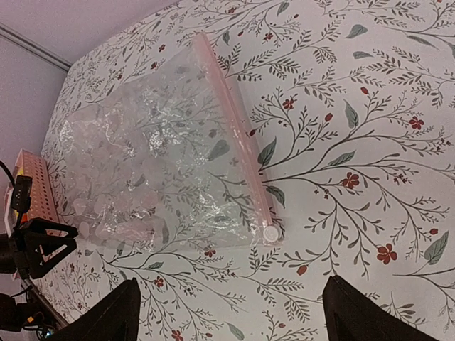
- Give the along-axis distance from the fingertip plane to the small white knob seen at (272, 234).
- Roughly 11.7 cm ahead of the tips.
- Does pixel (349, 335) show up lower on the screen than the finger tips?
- Yes.
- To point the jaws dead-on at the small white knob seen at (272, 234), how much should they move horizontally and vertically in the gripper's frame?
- Move 4.2 cm right and 6.6 cm down.
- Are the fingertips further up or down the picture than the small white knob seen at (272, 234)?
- The fingertips are further down in the picture.
